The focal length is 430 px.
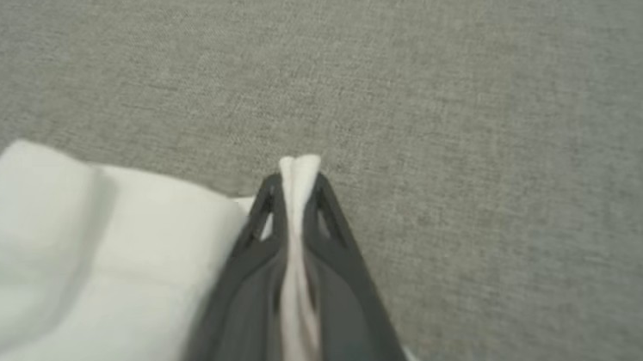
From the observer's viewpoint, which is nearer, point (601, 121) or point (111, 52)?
point (601, 121)

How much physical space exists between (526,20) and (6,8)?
0.202m

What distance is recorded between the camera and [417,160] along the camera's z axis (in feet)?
0.365

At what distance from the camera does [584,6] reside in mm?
141

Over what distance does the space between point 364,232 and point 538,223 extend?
39 mm

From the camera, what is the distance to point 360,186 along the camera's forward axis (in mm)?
108

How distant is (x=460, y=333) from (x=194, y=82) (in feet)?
0.330

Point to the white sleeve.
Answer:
(46,290)

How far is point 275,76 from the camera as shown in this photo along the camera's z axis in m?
0.130

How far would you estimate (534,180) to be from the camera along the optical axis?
0.107 m

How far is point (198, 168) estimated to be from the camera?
0.371 ft

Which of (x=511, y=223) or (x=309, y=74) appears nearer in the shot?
(x=511, y=223)

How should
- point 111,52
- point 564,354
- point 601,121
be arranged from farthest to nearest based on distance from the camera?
point 111,52
point 601,121
point 564,354

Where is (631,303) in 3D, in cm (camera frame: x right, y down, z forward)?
(6.3, 2.5, 9.3)

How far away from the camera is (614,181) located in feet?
0.347

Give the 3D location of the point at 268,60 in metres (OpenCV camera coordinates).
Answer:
(-0.017, -0.039, 0.134)

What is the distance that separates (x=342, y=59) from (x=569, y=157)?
0.067m

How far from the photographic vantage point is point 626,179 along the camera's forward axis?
10.6 centimetres
